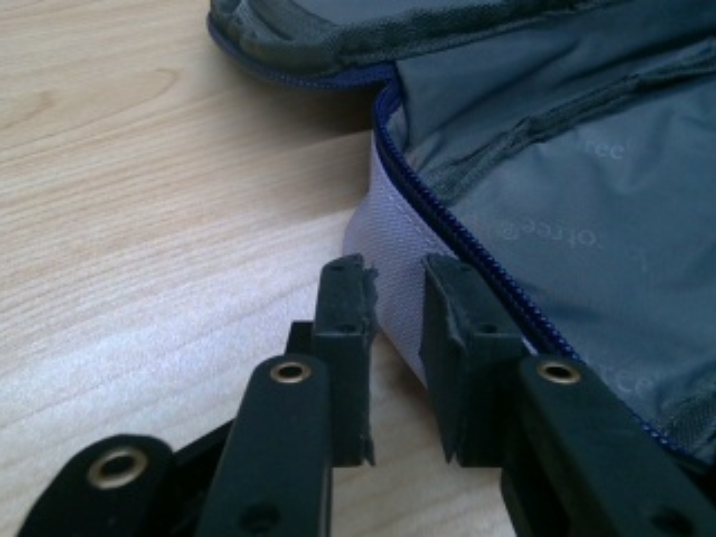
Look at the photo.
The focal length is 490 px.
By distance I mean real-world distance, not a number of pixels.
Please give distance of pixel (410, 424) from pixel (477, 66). 104 mm
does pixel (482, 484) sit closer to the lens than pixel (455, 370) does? nope
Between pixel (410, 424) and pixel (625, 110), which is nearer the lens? pixel (410, 424)
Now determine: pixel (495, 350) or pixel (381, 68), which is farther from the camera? pixel (381, 68)
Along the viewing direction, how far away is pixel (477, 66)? 144 mm
